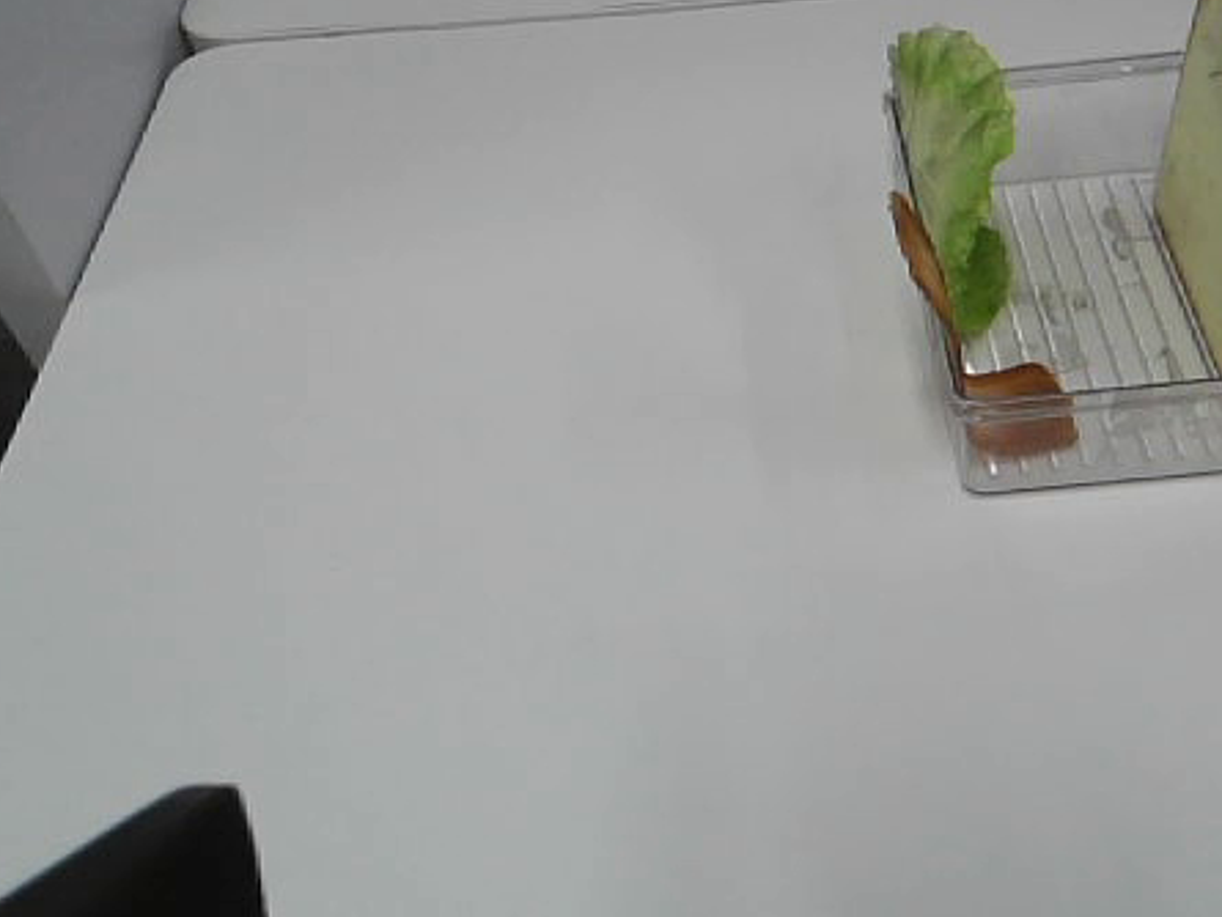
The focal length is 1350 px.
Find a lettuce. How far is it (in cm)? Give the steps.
Pixel: (959, 119)
Opposite edges: (944, 29), (985, 328)
Apparent size = sqrt((985 - 944)^2 + (328 - 29)^2) = 302 px
Physical size: about 10.9 cm
Distance = focal length * physical size / apparent size = 1350 * 10.9 / 302 = 48.7 cm
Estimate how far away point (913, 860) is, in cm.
38.1
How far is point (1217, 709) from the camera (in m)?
0.409
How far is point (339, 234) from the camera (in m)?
0.579
